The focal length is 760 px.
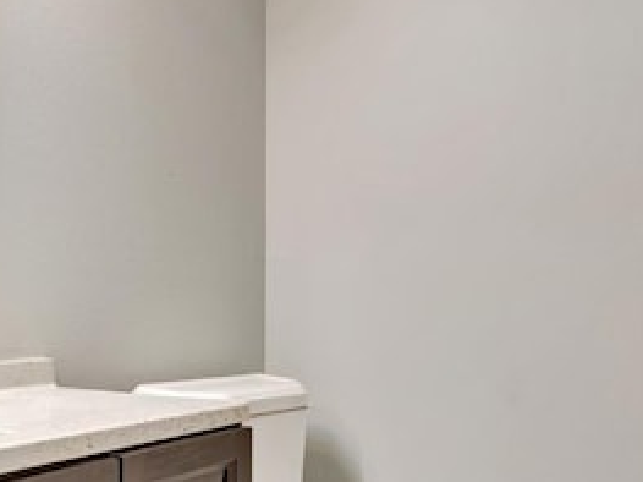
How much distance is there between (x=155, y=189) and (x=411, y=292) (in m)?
0.72

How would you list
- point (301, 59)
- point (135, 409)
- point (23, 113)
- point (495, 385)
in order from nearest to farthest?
point (135, 409)
point (23, 113)
point (495, 385)
point (301, 59)

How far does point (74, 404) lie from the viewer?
117cm

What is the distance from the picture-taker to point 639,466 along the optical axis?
5.76 ft

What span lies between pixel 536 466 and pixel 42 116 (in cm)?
139

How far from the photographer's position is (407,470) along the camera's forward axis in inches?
78.5

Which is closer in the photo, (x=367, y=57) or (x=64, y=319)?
(x=64, y=319)

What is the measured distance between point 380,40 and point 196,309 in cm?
89

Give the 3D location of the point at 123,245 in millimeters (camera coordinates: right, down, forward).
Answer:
(-461, 13, 1732)

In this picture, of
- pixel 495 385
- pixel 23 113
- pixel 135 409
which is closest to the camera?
pixel 135 409

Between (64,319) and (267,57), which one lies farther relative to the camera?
(267,57)

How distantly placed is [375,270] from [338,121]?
0.44m

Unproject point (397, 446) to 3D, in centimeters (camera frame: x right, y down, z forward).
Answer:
(20, 55, 201)

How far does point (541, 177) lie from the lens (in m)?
1.92

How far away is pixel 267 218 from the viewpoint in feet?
7.44

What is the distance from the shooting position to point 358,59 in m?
2.18

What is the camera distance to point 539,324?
6.19 ft

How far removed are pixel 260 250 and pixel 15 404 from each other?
1139mm

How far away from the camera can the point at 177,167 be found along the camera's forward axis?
6.33 ft

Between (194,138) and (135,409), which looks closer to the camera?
(135,409)

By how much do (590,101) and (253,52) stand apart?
94 cm

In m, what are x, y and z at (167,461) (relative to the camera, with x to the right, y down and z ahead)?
(-0.21, 0.30, 1.01)

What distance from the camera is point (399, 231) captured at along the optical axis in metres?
2.07
